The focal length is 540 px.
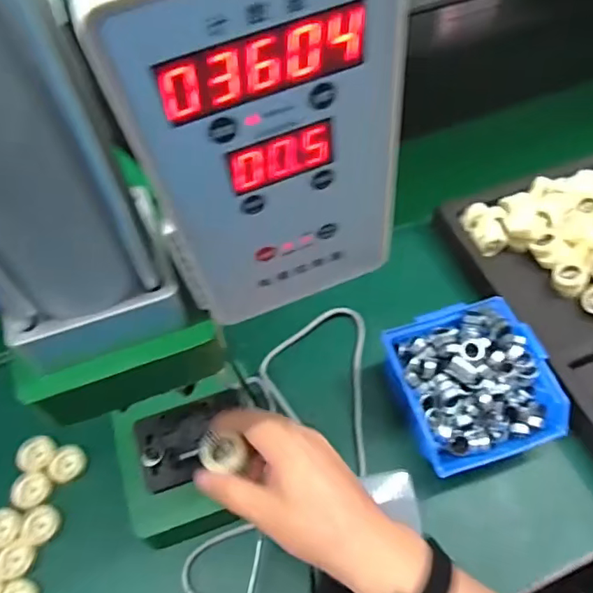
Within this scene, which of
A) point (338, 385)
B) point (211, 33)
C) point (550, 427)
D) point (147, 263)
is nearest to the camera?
point (211, 33)

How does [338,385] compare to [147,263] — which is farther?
[338,385]

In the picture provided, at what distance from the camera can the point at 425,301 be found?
613 mm

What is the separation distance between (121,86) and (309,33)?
5.6 centimetres

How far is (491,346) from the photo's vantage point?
1.512 ft

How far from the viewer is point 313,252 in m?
0.246

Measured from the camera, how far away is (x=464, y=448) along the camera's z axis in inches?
17.48

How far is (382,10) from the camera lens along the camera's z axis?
0.538 feet

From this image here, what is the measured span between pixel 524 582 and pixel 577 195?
15.78 inches

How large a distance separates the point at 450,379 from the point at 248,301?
10.43 inches

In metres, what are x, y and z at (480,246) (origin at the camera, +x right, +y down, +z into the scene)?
(0.199, -0.053, 0.577)

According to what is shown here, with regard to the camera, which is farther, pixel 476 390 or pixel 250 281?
pixel 476 390

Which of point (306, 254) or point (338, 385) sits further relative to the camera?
point (338, 385)

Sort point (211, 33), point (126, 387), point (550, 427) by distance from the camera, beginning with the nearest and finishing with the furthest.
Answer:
point (211, 33) < point (126, 387) < point (550, 427)

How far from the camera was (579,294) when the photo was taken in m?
0.540

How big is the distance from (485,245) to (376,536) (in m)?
0.372

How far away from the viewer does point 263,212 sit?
0.214m

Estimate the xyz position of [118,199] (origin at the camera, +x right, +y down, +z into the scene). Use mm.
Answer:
(-65, -35, 204)

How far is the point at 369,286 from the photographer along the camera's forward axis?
631mm

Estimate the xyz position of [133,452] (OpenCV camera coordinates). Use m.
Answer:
(-0.137, 0.132, 0.448)

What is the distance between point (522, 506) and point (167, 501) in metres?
0.306

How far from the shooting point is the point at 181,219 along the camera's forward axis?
0.663 feet

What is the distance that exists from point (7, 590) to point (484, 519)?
399 millimetres
